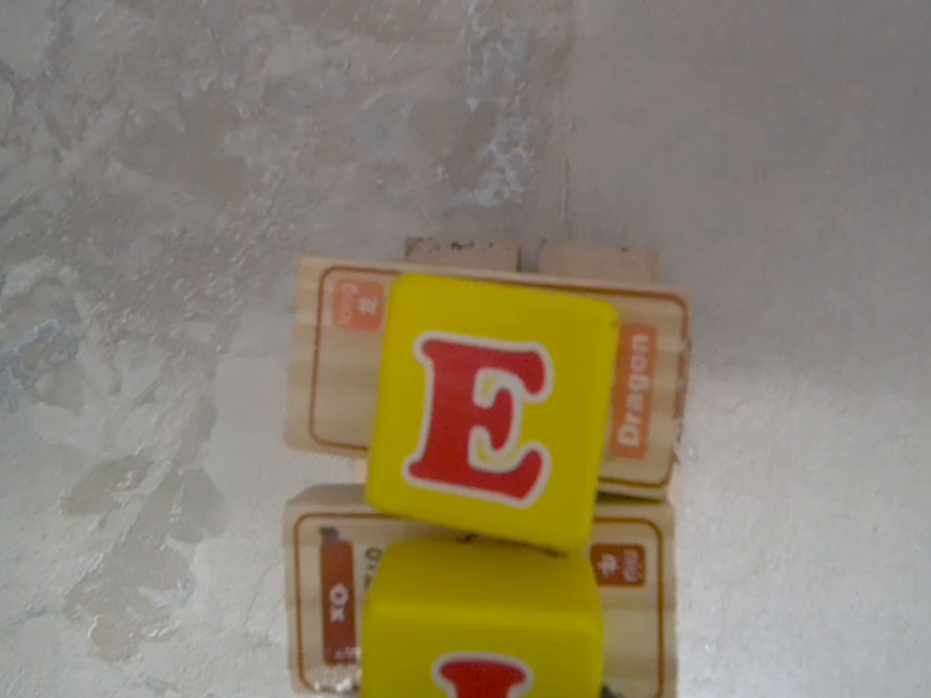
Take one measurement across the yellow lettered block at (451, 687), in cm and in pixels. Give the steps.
Real size ~ 2.9 cm
Opposite edges: (362, 681), (599, 697)
Size in pixels = sqrt((599 - 362)**2 + (697 - 681)**2) = 238 px
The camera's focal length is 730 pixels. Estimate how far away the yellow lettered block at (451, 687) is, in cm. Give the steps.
Depth = focal length * real size / size in pixels = 730 * 2.9 / 238 = 8.9 cm
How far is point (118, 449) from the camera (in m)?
0.20
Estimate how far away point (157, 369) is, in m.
0.20
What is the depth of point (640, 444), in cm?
10.6
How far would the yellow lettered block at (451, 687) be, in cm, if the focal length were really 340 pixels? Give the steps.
Depth = focal length * real size / size in pixels = 340 * 2.9 / 238 = 4.1 cm
